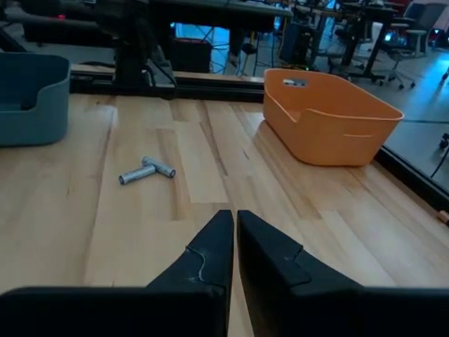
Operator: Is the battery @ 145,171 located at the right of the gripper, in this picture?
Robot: No
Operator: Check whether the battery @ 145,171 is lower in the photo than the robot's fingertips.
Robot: No
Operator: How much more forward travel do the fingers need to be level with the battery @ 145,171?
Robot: 0.225 metres
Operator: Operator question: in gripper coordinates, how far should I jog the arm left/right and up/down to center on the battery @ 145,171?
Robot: 0.075 metres left, 0.066 metres down
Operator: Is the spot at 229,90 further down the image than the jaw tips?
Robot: No
